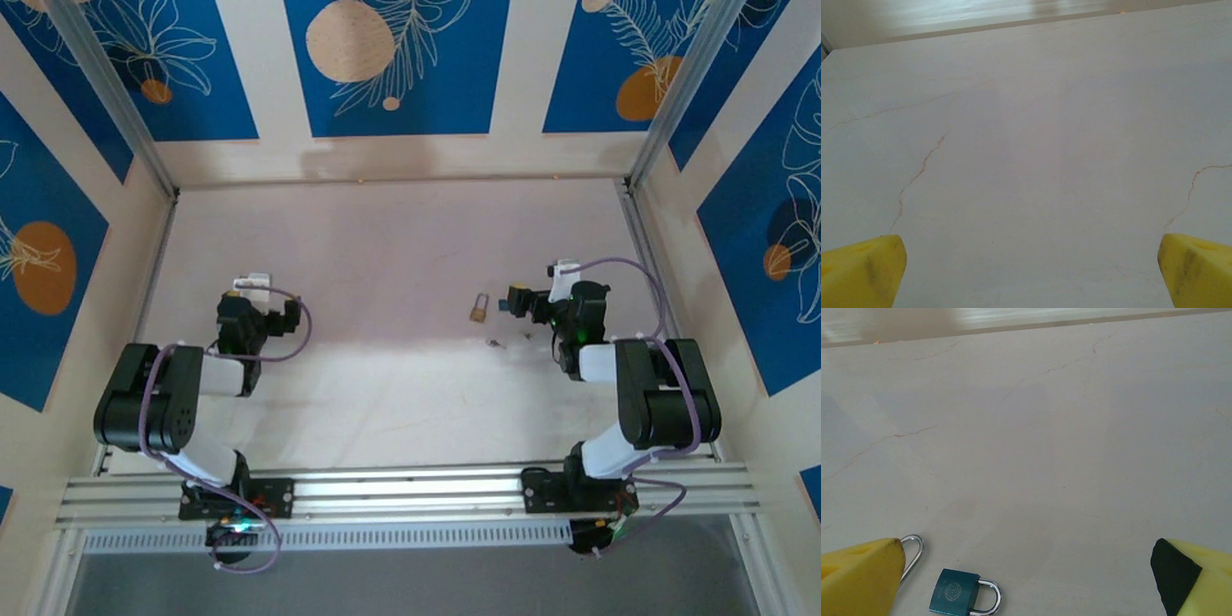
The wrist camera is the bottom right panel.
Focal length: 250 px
Give the vertical distance between the gripper's pointing direction and the small teal padlock at (958, 594) in the hand-mounted camera view. Round it. -> 6 centimetres down relative to the gripper axis.
Where is the small teal padlock at (958, 594) left-right relative to the gripper fingers, and how far? Round it. -> For the small teal padlock at (958, 594): 4 centimetres to the left.
How far should the end effector advance along its axis to be level with the small teal padlock at (958, 594)? Round it. -> It's 3 centimetres.
